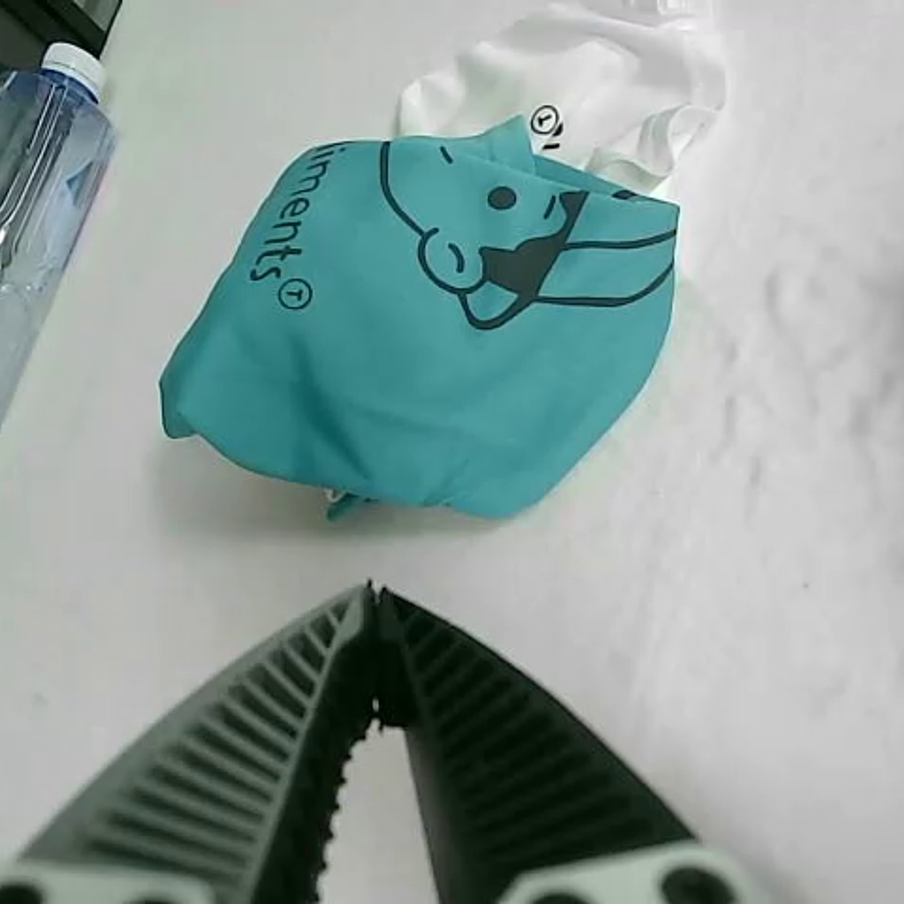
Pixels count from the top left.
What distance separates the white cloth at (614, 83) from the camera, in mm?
roughly 343 millimeters
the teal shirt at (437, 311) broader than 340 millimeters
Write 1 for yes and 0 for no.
0
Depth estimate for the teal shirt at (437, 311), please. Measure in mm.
roughly 297 millimeters
